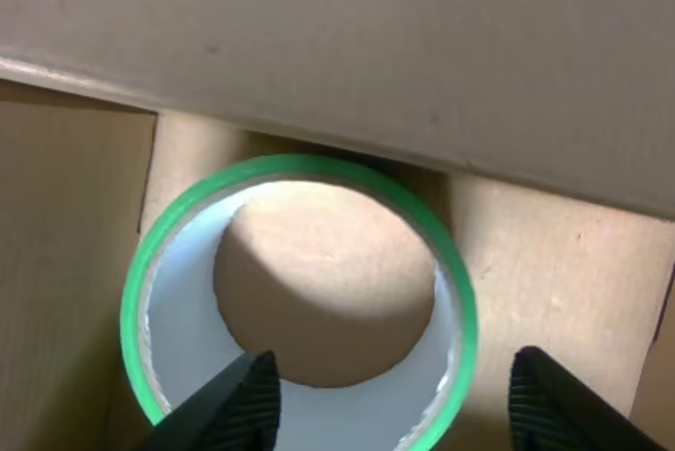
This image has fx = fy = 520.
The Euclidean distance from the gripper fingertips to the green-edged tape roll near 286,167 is six centimetres.
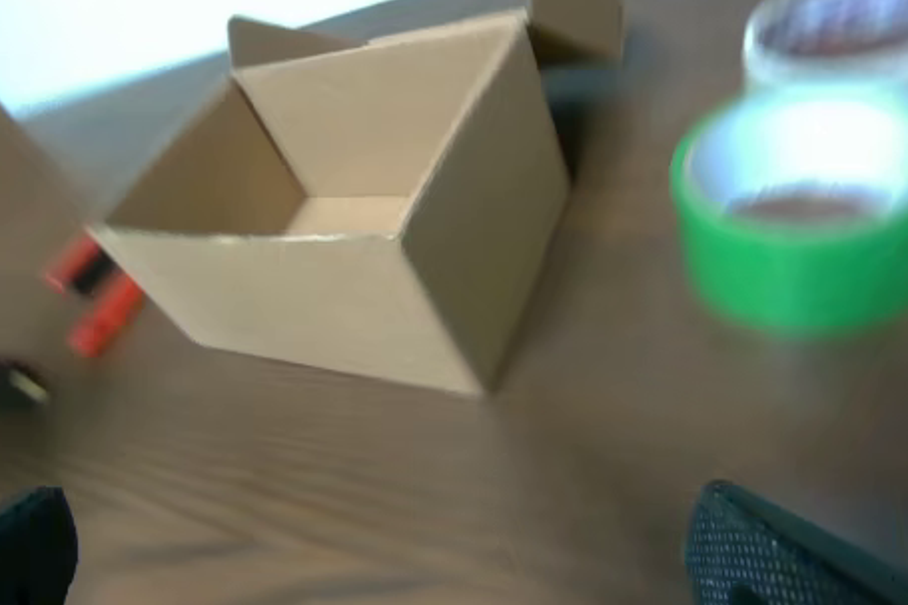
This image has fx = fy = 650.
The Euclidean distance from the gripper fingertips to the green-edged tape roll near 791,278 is twenty centimetres.
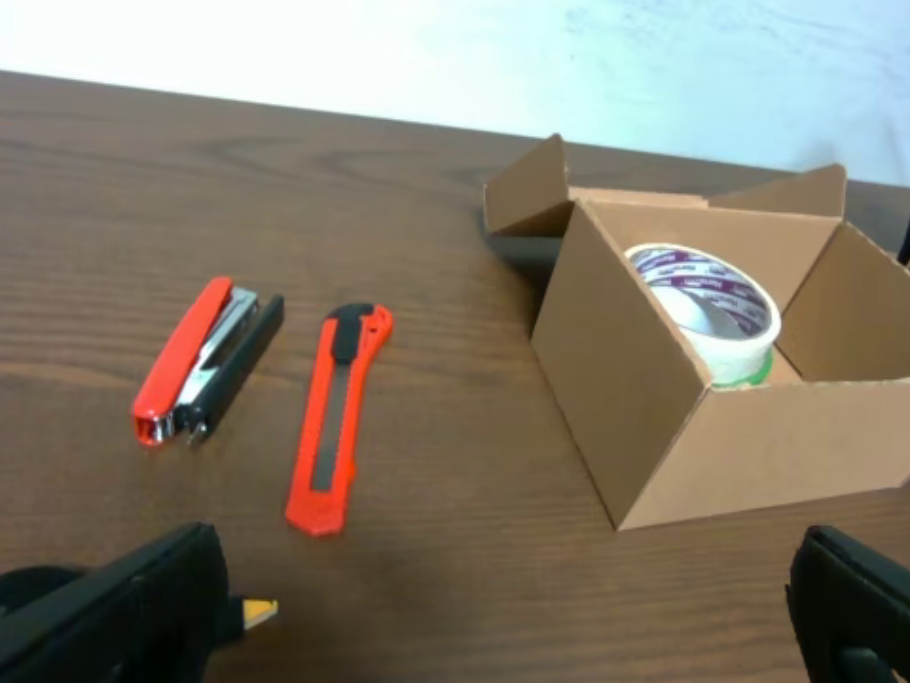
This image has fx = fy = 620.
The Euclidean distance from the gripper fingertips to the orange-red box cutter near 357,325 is twenty-six centimetres.
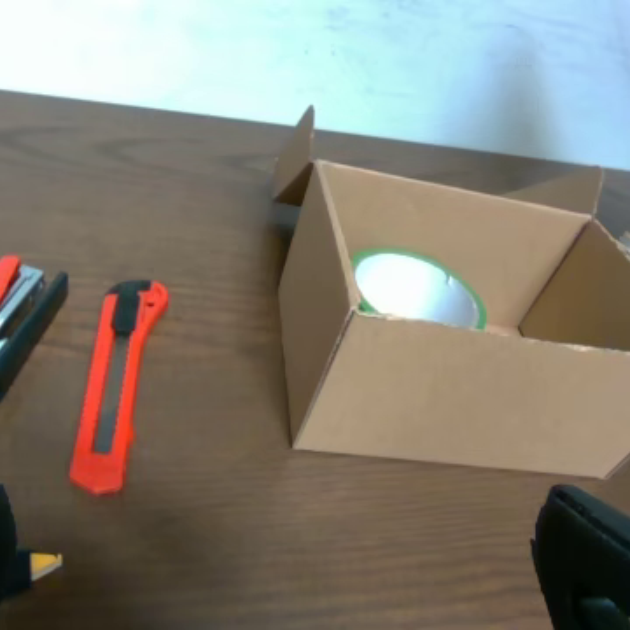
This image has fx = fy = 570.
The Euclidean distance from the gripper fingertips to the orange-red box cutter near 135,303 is twenty-six centimetres.
